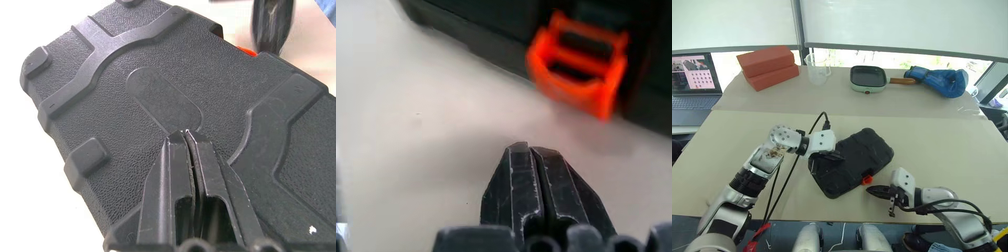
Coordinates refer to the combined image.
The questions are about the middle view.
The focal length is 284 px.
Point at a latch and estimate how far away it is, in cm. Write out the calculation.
Position in the image: (578, 65)
Endpoints: (563, 102), (587, 24)
Size in the image = √((587 - 563)² + (102 - 24)²) = 82 px
Real size ≈ 2.6 cm
Distance from the camera = focal length × real size / size in the image = 284 × 2.6 / 82 = 9.0 cm
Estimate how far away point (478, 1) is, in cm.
10.1
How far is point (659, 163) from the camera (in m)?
0.102
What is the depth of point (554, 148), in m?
0.110
